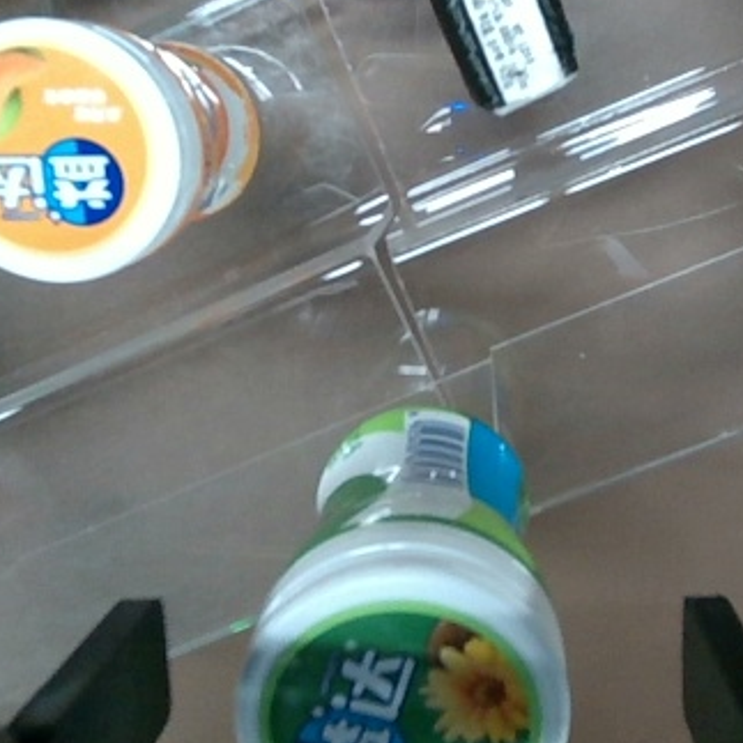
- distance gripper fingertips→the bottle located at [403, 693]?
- 1.8 cm from the fingertips.
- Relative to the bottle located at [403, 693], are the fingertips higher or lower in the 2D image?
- The fingertips are higher in the 2D image.
